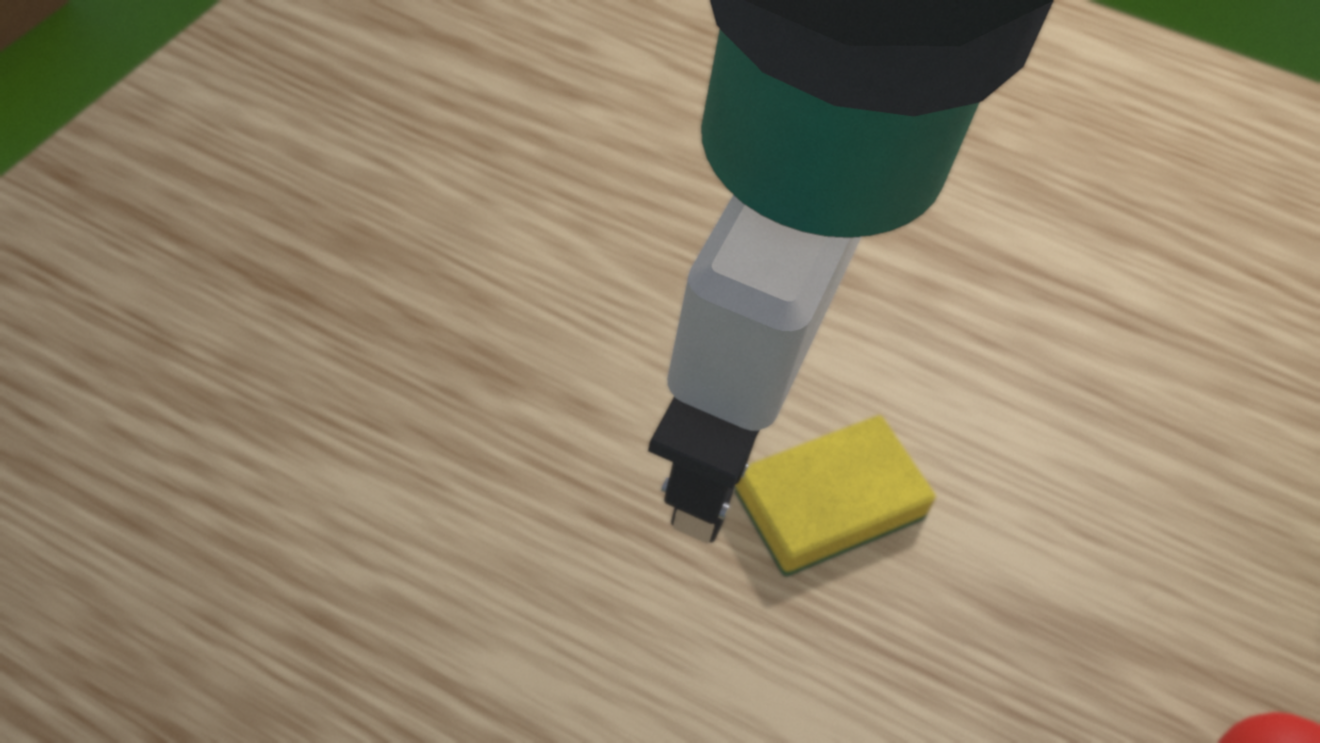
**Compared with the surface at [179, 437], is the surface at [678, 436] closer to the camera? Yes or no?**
yes

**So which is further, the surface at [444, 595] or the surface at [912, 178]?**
the surface at [444, 595]

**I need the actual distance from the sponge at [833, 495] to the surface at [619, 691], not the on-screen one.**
15.2 cm

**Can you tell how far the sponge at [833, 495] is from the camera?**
65.4 cm

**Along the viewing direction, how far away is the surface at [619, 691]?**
61.0 cm

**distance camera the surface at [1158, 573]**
66.7 cm

